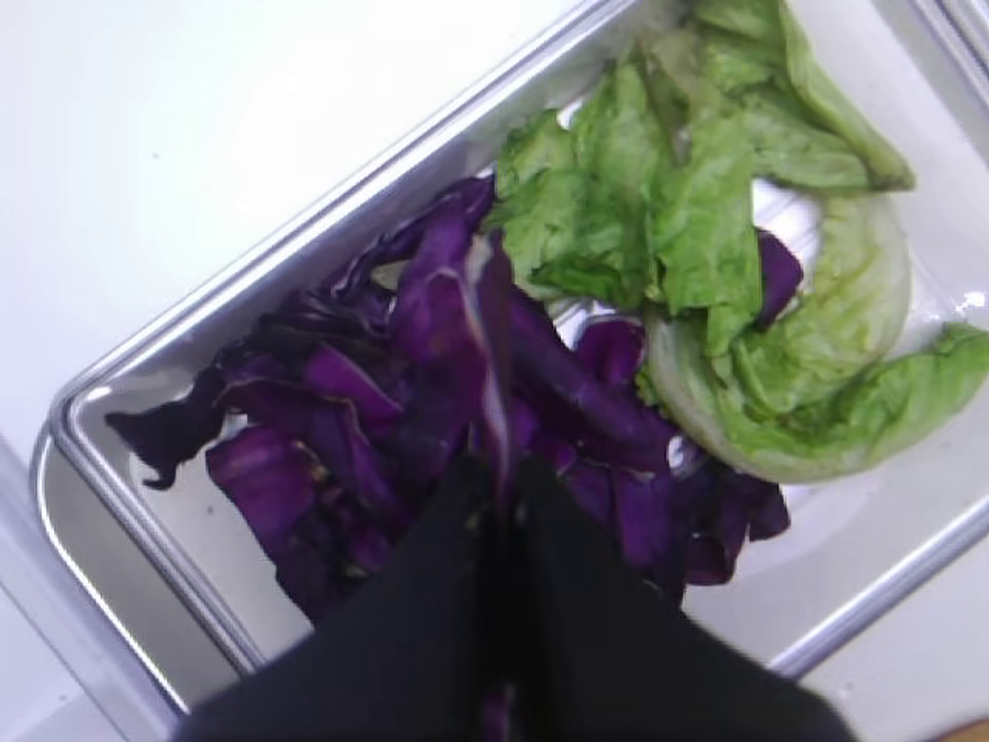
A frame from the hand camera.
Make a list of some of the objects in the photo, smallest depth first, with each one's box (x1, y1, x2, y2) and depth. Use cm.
1. green lettuce leaf: [649, 110, 762, 356], 17.0 cm
2. green lettuce leaf: [485, 168, 587, 300], 18.2 cm
3. green lettuce leaf: [647, 314, 989, 484], 18.4 cm
4. green lettuce leaf: [498, 110, 575, 199], 18.5 cm
5. green lettuce leaf: [732, 196, 912, 414], 19.1 cm
6. green lettuce leaf: [694, 0, 915, 195], 19.2 cm
7. metal tray: [36, 0, 989, 685], 20.3 cm

